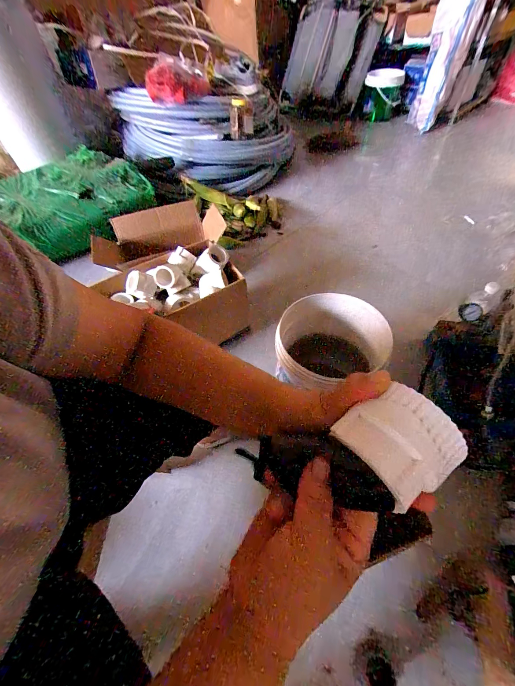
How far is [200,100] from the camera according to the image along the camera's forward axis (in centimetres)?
151.6

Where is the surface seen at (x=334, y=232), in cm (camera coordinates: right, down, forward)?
(38.6, -55.4, 146.1)

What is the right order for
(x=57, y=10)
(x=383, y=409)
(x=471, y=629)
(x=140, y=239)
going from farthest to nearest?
1. (x=57, y=10)
2. (x=140, y=239)
3. (x=471, y=629)
4. (x=383, y=409)

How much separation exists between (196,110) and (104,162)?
21.20 inches

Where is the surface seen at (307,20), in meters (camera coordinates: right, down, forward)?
(0.285, -1.854, 1.671)

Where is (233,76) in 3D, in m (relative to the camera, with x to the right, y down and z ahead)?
(-0.133, -1.472, 1.605)

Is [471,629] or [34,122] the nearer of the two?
[471,629]

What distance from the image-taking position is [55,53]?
143.7 cm

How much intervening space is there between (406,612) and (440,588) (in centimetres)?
8.5

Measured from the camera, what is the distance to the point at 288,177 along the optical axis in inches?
65.95

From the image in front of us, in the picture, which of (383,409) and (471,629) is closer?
(383,409)

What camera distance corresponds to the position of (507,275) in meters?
1.178

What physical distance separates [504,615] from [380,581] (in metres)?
0.208

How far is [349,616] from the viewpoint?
58.8 cm

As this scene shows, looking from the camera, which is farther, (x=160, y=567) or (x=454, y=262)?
(x=454, y=262)

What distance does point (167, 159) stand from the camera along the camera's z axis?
1.581 m

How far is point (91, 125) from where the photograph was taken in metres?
1.676

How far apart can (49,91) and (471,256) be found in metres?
2.254

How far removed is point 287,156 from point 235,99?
377 mm

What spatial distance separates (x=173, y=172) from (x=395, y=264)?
4.078 ft

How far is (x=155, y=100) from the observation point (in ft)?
4.834

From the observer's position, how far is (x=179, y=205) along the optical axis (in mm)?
1196

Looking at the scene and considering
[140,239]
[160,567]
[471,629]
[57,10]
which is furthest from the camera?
[57,10]
